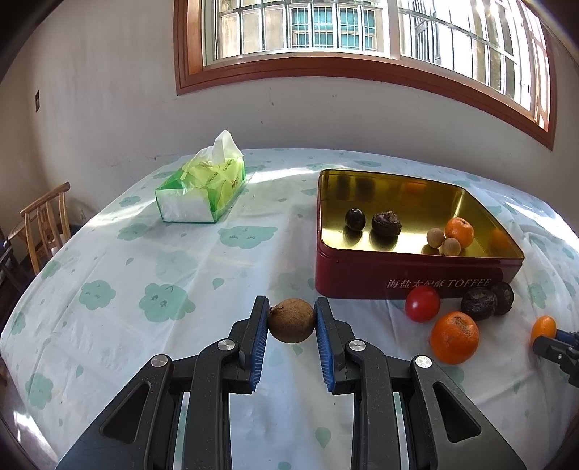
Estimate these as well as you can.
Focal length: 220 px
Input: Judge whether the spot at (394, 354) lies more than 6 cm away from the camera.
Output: yes
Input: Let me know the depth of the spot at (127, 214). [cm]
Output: 32.0
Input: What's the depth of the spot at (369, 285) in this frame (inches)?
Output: 6.7
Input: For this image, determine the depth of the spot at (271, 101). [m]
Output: 0.597
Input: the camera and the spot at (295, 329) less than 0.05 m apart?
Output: no
